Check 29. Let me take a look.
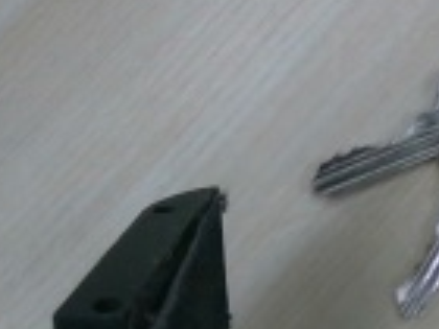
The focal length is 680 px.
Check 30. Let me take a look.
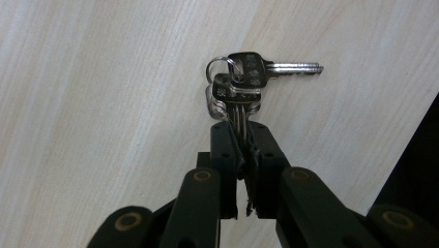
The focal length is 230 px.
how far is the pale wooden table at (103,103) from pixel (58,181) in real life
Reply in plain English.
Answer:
Pixel (58,181) and the pale wooden table at (103,103) are 5.6 cm apart.
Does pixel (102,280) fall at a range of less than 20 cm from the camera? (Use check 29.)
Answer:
Yes
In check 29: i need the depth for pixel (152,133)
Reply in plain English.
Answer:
Looking through the camera, pixel (152,133) is about 15.0 cm away.
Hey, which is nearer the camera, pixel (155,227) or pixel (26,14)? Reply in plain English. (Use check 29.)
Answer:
Measured from the camera, the closer of pixel (155,227) and pixel (26,14) is pixel (155,227).
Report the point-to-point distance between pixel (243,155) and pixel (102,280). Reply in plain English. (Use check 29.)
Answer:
The distance separating pixel (243,155) and pixel (102,280) is roughly 7.1 cm.
